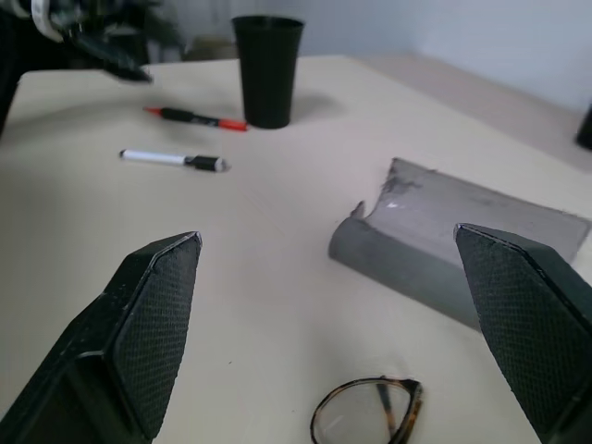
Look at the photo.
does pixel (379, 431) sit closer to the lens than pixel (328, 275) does yep
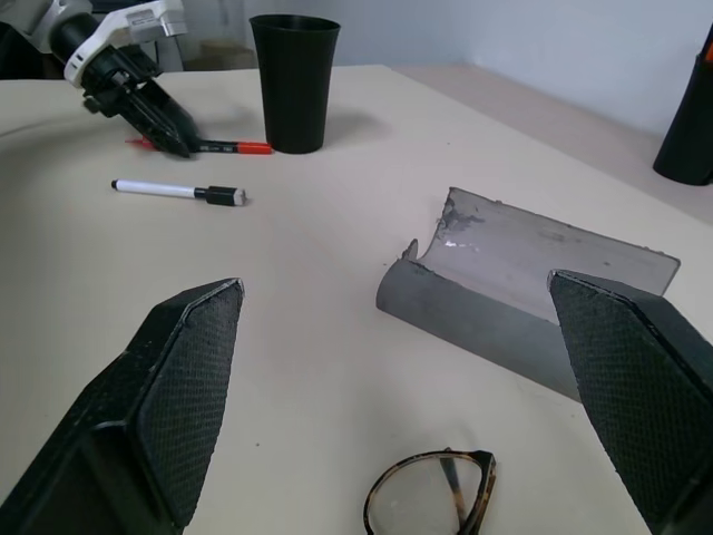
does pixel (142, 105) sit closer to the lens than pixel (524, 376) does nope
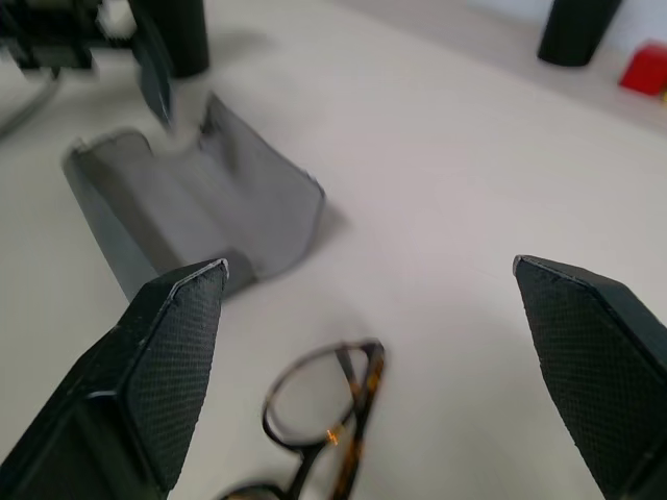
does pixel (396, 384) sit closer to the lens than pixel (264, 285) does yep
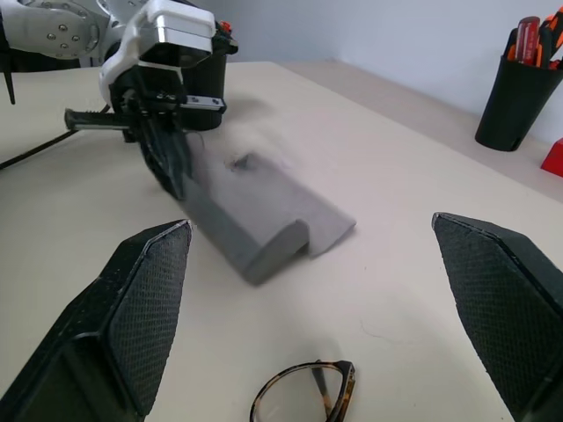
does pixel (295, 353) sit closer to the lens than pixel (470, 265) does nope
